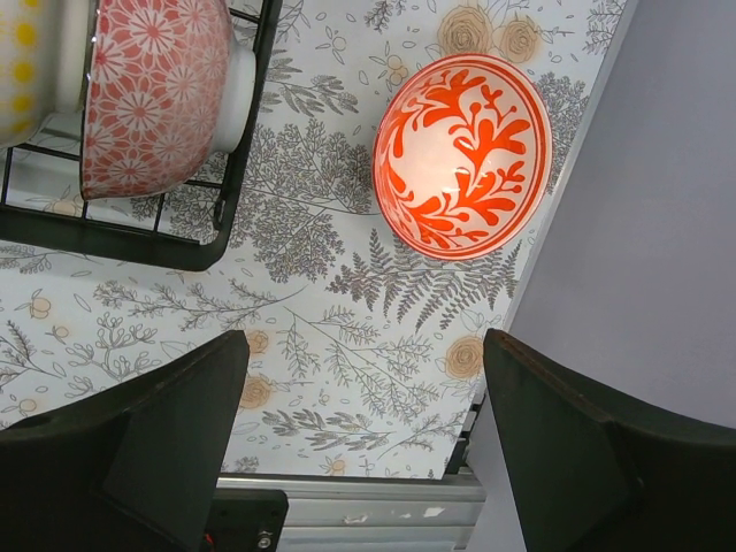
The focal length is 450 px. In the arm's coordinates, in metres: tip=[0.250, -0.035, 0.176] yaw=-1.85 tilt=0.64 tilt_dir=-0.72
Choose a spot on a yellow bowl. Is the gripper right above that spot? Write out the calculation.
Yellow bowl: at (44, 33)
Going straight down, the gripper lands at: (292, 238)
Gap right in the picture ≈ -0.096 m
Gap up in the picture ≈ 0.098 m
Picture right, in the arm's axes = (cos(yaw), sin(yaw)) = (cos(-1.85), sin(-1.85)) = (-0.276, -0.961)
Picture up, in the arm's axes = (-sin(yaw), cos(yaw)) = (0.961, -0.276)
Move = gap right × picture right + gap up × picture up = -0.096 × (-0.276, -0.961) + 0.098 × (0.961, -0.276) = (0.121, 0.065) m
New position = tip + move = (0.250, -0.035) + (0.121, 0.065) = (0.371, 0.030) m
Distance to move = √(0.121² + 0.065²) = 0.137 m
Lined up (within 0.02 m)? 0.137 ≥ 0.02, so no
